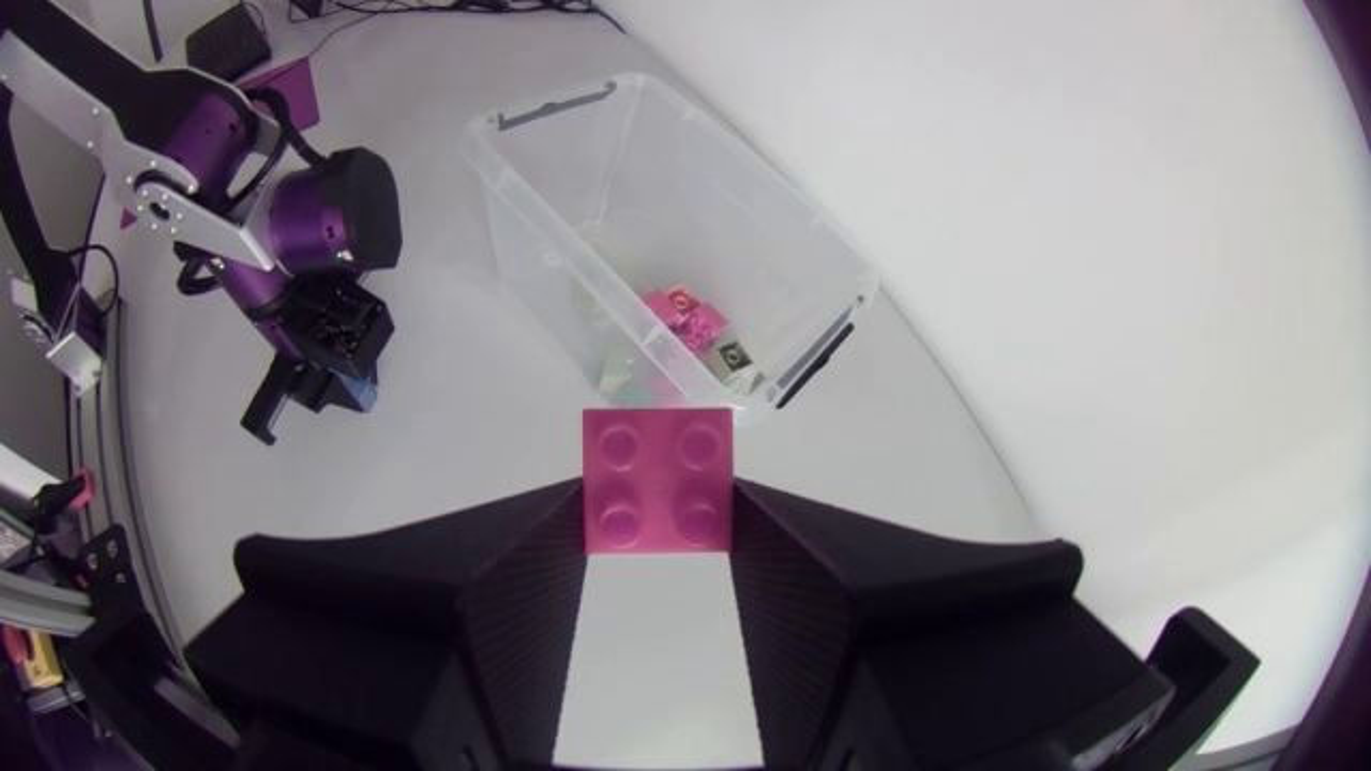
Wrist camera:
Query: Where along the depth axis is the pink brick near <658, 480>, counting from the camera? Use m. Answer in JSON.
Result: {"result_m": 0.098}
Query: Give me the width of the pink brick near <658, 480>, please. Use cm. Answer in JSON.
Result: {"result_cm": 3.0}
